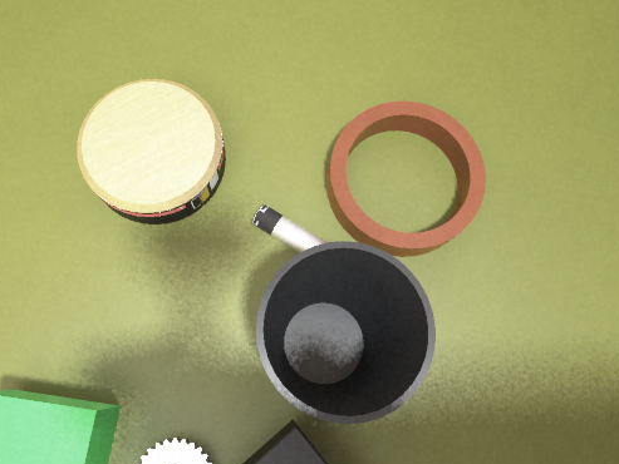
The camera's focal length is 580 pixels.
Depth to the cup @ (345, 332), please. Answer in cm.
34.4
Depth to the battery @ (285, 230), please. Answer in cm.
34.6
Depth to the surface at (235, 339), please. Answer in cm.
34.2
Depth to the can @ (152, 151), please. Answer in cm.
33.1
